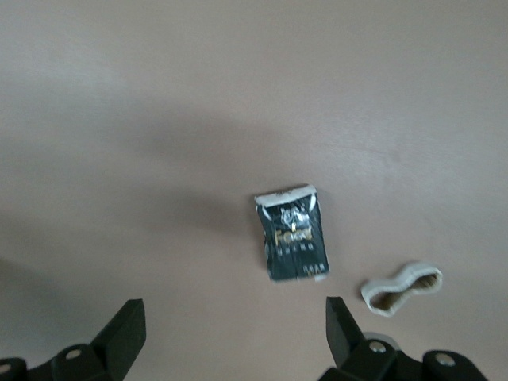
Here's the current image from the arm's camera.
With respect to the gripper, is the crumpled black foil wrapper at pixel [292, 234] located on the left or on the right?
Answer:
Right, I think.
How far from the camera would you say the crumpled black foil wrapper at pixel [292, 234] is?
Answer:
247 mm, roughly.
